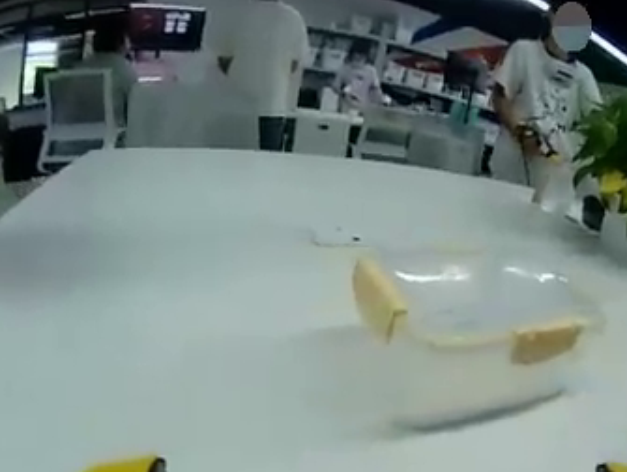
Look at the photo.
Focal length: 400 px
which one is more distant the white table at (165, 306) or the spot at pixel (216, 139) the spot at pixel (216, 139)
